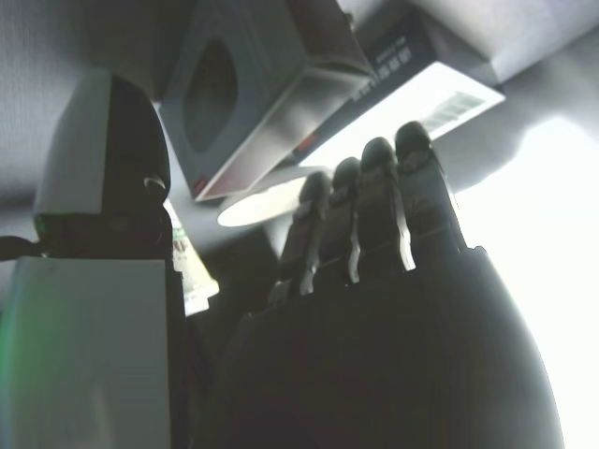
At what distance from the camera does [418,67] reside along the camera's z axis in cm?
19.6
